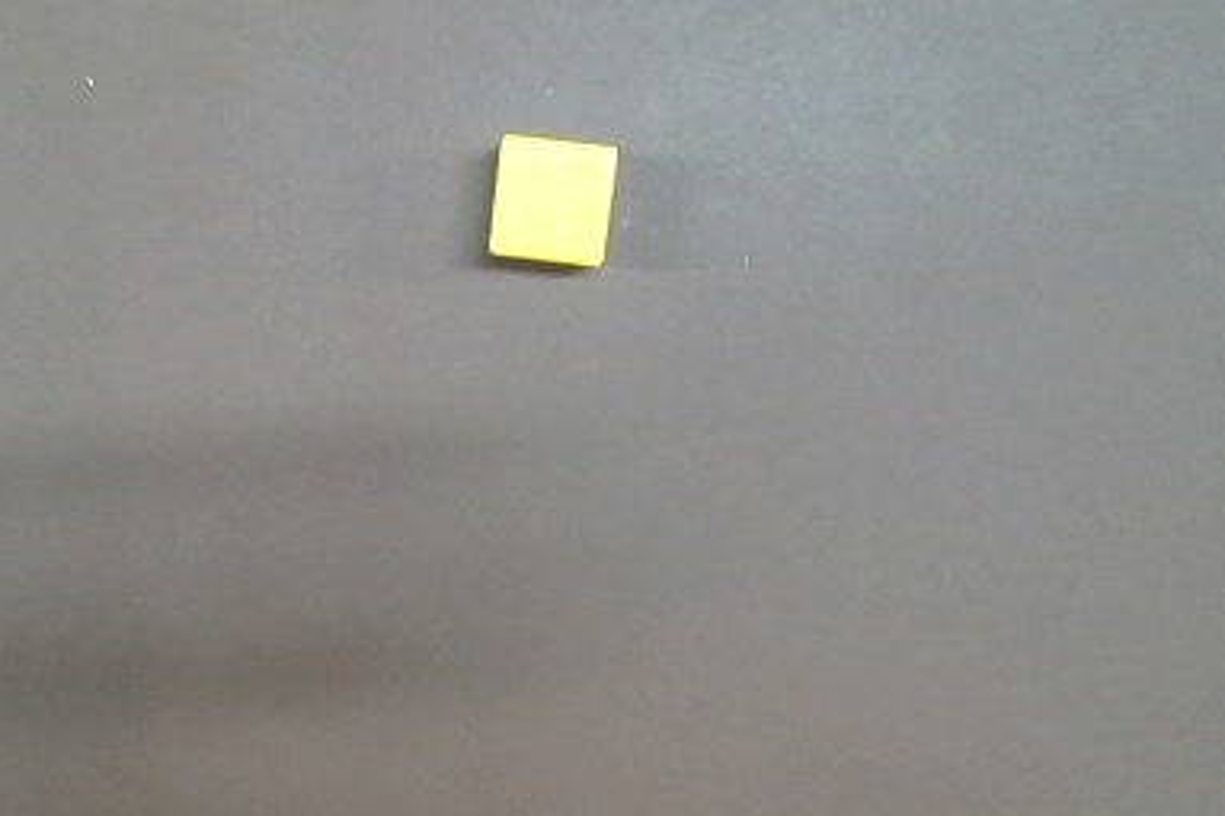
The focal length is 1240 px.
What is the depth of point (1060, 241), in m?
0.567
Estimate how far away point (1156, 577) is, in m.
0.603
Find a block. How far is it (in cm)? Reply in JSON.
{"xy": [551, 212], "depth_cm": 53.2}
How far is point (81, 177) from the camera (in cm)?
58.3
